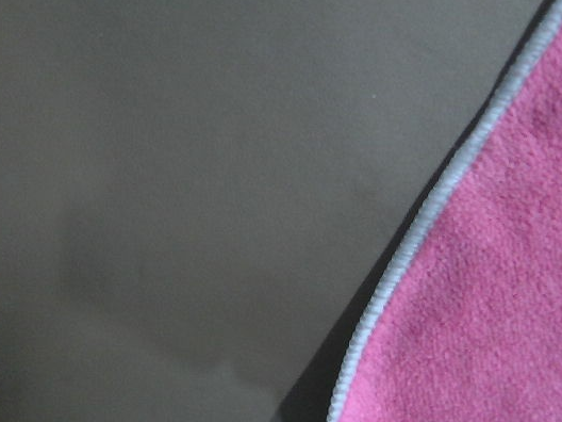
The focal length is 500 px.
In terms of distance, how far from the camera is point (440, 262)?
0.164 metres

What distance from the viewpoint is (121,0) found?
16.3cm

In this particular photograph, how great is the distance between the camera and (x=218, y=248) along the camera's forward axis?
0.556 ft

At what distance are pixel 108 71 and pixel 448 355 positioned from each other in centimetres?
14.8

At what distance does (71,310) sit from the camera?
17.3 cm

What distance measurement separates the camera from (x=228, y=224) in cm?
16.9

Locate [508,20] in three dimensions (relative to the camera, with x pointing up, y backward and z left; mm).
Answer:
(62, -160, -74)

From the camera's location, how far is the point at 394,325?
0.165 m

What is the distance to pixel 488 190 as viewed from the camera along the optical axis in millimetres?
162

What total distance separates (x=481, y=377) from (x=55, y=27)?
184 millimetres

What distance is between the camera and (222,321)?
0.564ft

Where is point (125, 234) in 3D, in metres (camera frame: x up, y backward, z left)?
(-0.008, -0.170, 0.053)

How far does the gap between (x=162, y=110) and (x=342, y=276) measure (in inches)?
3.24

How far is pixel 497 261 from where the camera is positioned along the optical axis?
6.40 inches

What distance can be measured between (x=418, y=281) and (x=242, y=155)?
0.238ft

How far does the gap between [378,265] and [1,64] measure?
14.2 cm

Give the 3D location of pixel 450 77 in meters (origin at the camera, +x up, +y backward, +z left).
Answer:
(0.044, -0.162, -0.056)

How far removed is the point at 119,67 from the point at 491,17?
0.122 m
